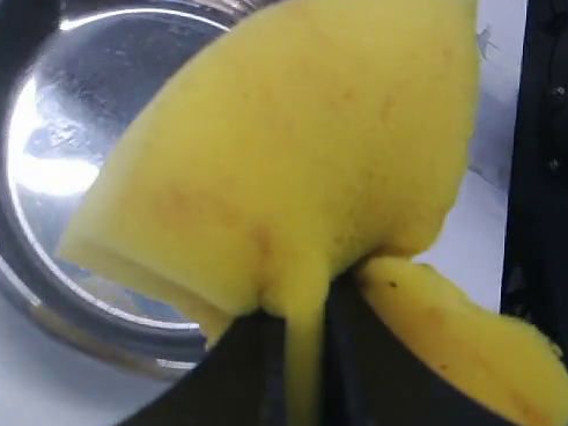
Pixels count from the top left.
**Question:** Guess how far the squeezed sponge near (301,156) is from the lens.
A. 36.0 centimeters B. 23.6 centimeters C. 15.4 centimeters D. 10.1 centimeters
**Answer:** D

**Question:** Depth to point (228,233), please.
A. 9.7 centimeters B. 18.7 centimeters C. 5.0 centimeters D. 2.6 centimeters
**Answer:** A

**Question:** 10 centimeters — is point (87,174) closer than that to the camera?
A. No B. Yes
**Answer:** A

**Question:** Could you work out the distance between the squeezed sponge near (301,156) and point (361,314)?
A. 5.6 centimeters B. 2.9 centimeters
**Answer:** B

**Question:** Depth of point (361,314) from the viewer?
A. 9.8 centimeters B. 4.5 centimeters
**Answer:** A

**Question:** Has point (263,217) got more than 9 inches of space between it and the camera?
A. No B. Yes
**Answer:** A

